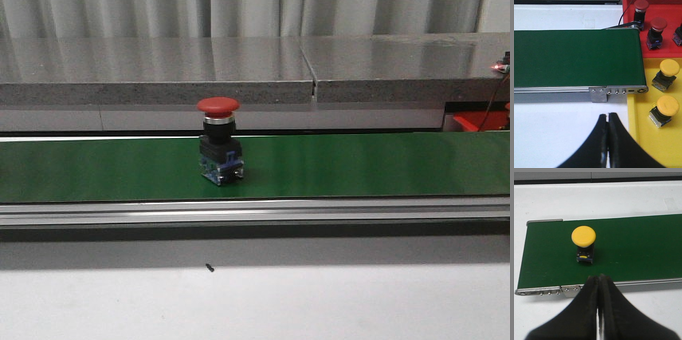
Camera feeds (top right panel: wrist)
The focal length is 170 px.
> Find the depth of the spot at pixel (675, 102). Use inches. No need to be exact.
12
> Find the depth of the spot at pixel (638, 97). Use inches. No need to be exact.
15
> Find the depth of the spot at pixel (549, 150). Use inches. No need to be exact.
14
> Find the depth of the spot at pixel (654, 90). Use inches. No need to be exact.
15
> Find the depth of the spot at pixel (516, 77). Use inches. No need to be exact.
14
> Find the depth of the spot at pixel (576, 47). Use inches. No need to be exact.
15
